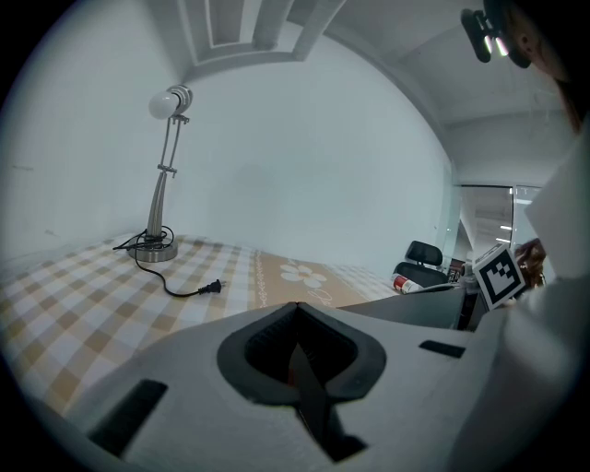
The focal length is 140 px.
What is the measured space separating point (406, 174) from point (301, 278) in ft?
3.59

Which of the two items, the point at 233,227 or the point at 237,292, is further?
the point at 233,227

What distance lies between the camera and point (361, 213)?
2.450 feet

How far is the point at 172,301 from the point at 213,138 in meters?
0.60

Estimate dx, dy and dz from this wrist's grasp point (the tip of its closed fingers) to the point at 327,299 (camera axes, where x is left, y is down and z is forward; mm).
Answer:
(-80, 123, 241)

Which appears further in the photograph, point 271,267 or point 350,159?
point 350,159

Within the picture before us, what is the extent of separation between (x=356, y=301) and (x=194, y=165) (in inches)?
29.86

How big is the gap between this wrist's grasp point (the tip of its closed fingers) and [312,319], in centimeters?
2.7

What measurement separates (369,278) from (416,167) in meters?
1.07

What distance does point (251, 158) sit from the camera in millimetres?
524

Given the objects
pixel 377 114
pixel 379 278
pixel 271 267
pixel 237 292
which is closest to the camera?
pixel 237 292

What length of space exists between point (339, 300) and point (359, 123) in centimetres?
93.0

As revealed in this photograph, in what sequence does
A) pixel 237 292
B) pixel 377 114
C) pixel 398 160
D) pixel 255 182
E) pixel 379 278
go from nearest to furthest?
pixel 237 292 → pixel 255 182 → pixel 379 278 → pixel 377 114 → pixel 398 160

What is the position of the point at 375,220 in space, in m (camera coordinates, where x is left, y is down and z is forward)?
(-0.499, -0.084, 0.793)

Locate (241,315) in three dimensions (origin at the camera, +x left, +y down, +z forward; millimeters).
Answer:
(35, 54, 81)

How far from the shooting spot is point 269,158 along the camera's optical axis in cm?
54.6

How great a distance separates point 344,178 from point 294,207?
317mm

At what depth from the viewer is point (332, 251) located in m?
0.72

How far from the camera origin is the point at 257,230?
582 mm

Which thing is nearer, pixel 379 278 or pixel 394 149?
pixel 379 278

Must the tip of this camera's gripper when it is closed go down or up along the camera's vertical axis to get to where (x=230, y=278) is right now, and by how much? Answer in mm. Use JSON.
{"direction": "down", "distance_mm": 62}

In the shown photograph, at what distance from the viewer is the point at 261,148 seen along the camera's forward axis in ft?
1.73

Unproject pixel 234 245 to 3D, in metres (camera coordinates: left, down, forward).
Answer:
(0.249, 0.047, 0.542)

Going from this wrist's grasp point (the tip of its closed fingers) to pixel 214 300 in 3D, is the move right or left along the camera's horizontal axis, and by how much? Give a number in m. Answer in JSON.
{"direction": "left", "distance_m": 0.166}

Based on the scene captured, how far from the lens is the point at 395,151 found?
2.566 feet

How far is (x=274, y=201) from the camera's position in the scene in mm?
585

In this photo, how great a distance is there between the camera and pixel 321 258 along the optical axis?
2.314 ft
